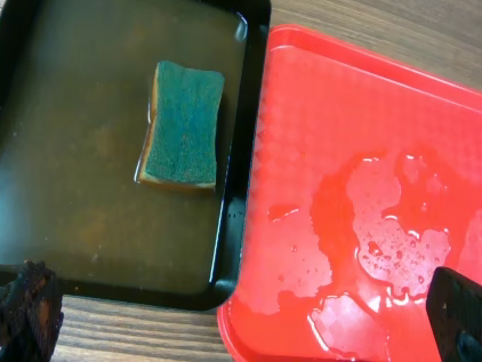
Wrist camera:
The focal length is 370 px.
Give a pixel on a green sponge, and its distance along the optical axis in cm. [184, 126], 27.4 cm
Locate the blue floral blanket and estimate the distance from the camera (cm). No blue floral blanket visible.
